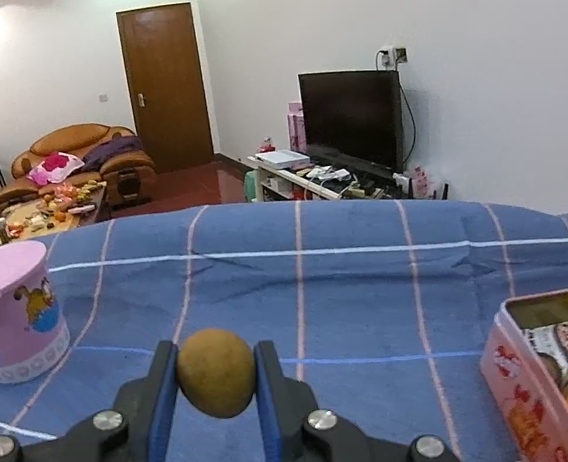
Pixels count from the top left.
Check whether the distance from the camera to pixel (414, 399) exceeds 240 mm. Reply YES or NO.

NO

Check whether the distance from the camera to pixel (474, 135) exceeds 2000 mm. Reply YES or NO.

NO

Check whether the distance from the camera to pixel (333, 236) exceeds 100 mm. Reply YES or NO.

YES

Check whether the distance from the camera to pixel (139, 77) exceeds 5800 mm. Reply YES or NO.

NO

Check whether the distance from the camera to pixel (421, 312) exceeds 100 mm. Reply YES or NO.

YES

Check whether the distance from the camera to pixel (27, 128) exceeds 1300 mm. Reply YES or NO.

YES

